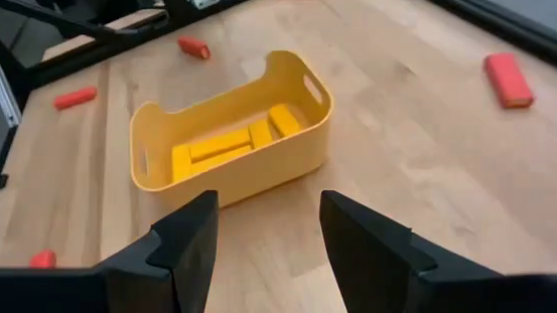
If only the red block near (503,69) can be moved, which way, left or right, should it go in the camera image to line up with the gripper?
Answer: Left.
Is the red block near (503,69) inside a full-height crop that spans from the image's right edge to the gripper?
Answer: Yes.
